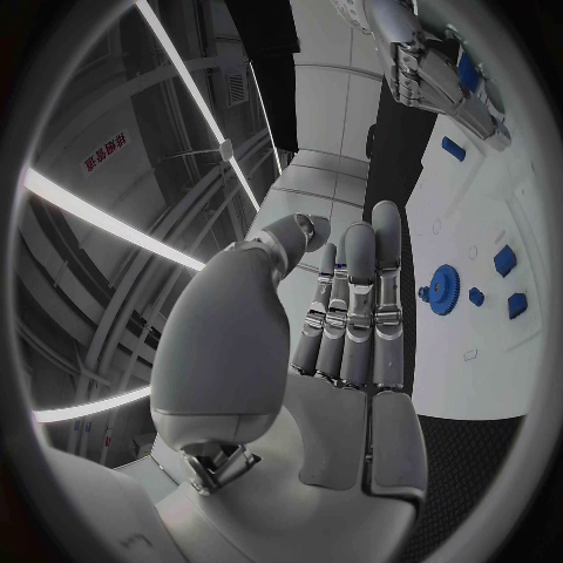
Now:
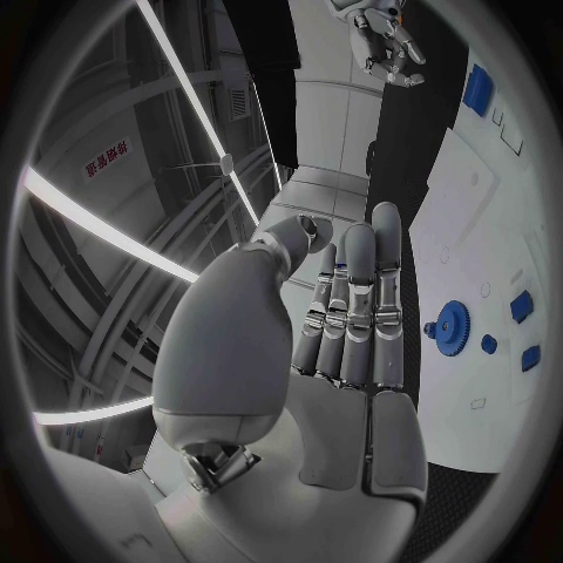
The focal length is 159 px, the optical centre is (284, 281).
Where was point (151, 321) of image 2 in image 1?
[155, 310]
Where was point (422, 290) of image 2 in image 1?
[417, 260]
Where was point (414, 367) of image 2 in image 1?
[410, 331]
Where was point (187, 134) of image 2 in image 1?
[185, 122]
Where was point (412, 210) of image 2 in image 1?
[408, 188]
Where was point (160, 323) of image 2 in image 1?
[163, 311]
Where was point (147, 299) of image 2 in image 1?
[150, 288]
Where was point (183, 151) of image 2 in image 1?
[182, 140]
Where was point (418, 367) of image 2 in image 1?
[413, 331]
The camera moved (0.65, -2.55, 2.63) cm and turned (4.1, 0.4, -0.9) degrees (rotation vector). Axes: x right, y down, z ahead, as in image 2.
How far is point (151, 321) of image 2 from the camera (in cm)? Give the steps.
Same point in image 1: (155, 310)
Lens distortion: too large to triangulate
Estimated depth ≈ 167.7 cm
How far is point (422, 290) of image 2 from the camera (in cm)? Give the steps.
Same point in image 1: (417, 260)
Lens distortion: too large to triangulate
Estimated depth ≈ 24.0 cm
